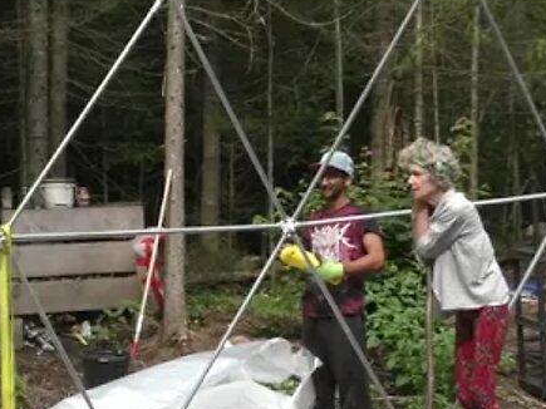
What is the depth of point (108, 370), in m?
7.36
